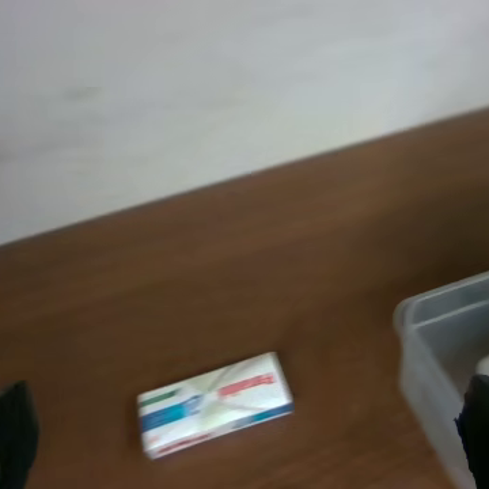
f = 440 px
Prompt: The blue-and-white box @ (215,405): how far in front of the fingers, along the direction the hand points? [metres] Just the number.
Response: 0.201

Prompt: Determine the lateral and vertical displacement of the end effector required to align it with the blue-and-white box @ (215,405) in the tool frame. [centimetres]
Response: left by 3.1; down by 21.0

